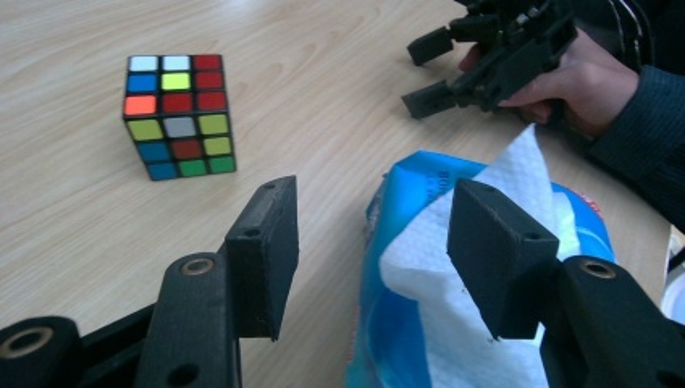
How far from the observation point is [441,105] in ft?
0.932

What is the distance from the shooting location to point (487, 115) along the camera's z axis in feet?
1.074

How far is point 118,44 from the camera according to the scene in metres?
0.304

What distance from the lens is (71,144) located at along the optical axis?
23.7 cm

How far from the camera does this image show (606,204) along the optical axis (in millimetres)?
284

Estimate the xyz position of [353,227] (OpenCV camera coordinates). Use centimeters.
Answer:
(0.7, 2.2, 23.5)

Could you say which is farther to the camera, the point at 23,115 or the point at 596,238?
the point at 23,115

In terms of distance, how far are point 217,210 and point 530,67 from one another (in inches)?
9.55

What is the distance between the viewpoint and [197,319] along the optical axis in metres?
0.057

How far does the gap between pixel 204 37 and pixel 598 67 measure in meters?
0.331

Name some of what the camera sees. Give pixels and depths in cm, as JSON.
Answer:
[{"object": "white wipe", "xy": [424, 253], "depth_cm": 13.7}]

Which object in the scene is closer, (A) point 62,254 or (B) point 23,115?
(A) point 62,254

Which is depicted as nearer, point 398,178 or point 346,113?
point 398,178

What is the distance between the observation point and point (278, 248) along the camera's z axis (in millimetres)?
84

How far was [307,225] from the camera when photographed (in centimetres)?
23.0

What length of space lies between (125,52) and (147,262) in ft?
0.666

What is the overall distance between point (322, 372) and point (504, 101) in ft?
0.762

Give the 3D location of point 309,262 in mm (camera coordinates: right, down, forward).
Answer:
(-20, 42, 216)
